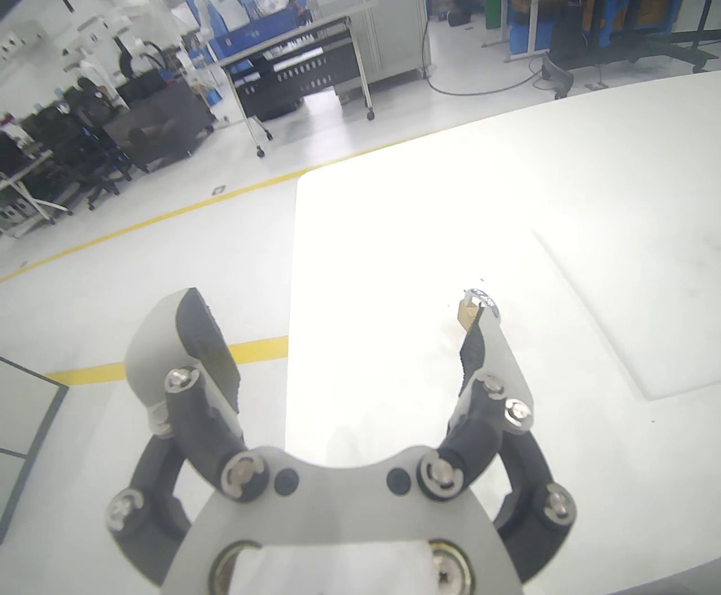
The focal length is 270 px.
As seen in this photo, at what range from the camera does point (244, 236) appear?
5.763ft

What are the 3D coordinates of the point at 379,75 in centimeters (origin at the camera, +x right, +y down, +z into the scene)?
(27.0, -208.3, 244.7)

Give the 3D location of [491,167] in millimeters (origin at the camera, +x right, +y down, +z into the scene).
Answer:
(204, -187, 381)

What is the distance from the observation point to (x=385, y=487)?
6.1cm

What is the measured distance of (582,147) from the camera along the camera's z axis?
1.174 ft

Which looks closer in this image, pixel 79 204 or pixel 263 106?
pixel 263 106

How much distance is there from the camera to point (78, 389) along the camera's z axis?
4.570 ft

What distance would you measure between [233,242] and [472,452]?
1911 mm

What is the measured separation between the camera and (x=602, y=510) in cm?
16.2

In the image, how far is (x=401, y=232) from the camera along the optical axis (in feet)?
1.164

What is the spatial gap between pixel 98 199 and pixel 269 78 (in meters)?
2.828

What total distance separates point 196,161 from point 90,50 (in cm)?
172.3

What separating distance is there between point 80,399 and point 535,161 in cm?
209.4

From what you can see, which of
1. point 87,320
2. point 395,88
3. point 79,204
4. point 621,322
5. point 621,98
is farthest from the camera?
point 79,204

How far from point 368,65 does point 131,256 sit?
2.654 metres

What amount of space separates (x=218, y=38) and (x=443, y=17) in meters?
3.383

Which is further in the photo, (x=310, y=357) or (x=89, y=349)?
(x=89, y=349)

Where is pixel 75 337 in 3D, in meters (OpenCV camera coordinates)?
(-1.829, 0.270, 1.679)

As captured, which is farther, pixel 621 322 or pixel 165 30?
pixel 165 30

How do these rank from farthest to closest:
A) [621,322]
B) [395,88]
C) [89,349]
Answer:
[395,88], [89,349], [621,322]

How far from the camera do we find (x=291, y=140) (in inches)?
97.66

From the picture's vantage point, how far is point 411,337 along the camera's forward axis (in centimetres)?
26.8

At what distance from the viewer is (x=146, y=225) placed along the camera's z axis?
7.665ft
